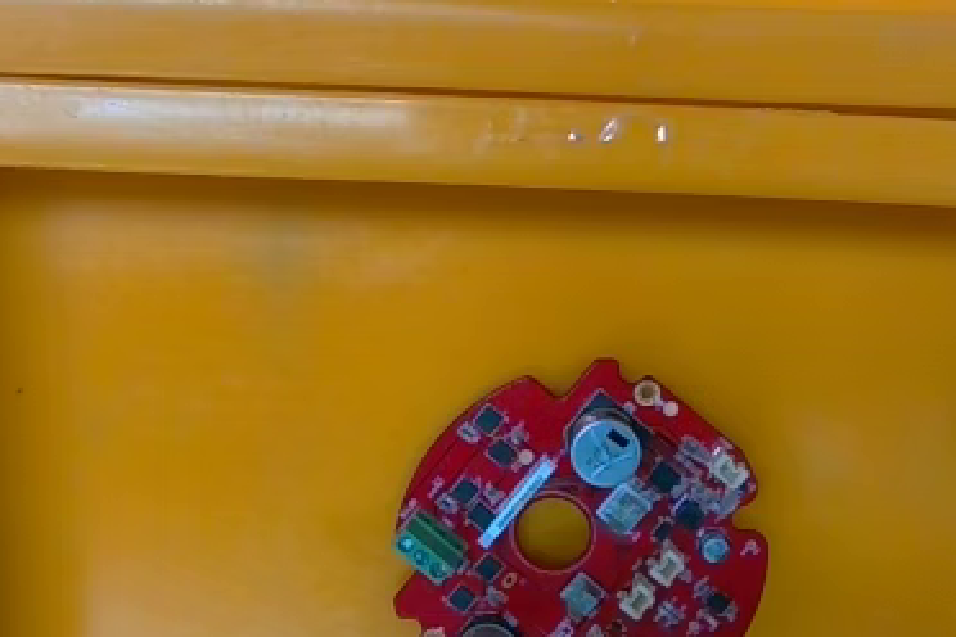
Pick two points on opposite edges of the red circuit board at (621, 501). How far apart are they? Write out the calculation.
Actual size ~ 7.2 cm
Edges: (513, 631), (694, 415)
Size in the image = sqrt((694 - 513)**2 + (631 - 415)**2) = 282 px
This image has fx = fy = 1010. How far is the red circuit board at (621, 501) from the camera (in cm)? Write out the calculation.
Distance from the camera = focal length * actual size / size in the image = 1010 * 7.2 / 282 = 25.8 cm
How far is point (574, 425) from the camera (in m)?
0.244
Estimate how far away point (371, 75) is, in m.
0.172
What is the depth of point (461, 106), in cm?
17.4
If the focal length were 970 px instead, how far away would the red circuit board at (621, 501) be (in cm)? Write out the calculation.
Distance from the camera = focal length * actual size / size in the image = 970 * 7.2 / 282 = 24.8 cm
